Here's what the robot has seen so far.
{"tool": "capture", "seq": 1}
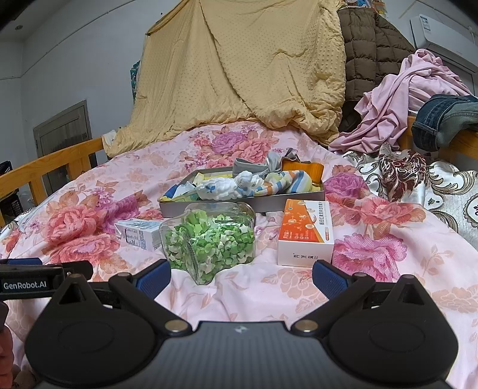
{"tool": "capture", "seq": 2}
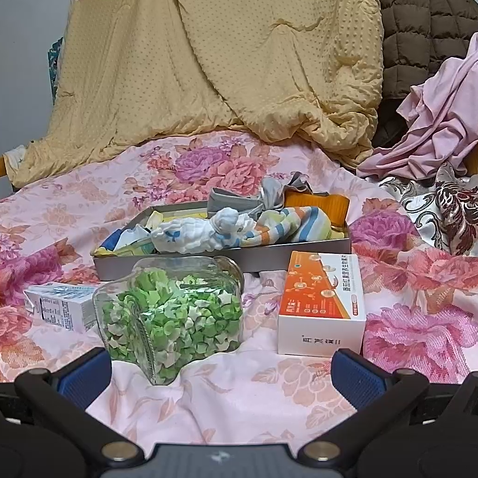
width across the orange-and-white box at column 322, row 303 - 74 millimeters
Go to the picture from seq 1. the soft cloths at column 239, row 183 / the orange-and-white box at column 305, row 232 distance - 158 millimeters
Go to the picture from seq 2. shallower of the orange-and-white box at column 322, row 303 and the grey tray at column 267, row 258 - the orange-and-white box
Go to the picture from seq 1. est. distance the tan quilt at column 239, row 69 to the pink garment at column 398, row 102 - 764 millimeters
